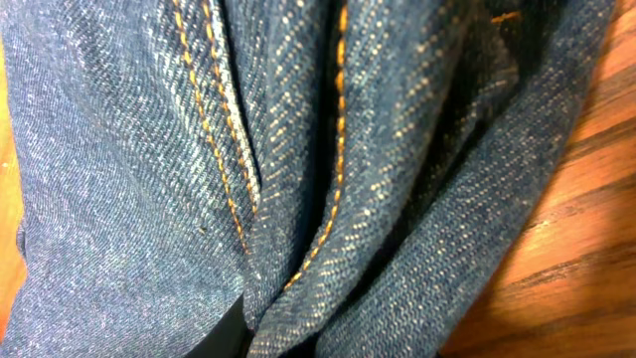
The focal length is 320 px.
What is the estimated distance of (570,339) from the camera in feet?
0.241

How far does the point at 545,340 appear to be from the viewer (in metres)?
0.076

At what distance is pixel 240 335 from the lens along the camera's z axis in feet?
0.201

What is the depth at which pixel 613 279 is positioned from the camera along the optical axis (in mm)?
68

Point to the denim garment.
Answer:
(298, 179)

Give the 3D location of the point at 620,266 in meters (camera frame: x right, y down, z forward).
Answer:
(0.064, 0.019, 0.067)

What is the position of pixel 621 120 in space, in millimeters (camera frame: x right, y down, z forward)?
(63, -12, 65)

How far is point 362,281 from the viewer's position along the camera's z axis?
0.248ft

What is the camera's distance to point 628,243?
0.066 meters

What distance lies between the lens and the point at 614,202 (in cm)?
6.7

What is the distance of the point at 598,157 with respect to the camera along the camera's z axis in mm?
68
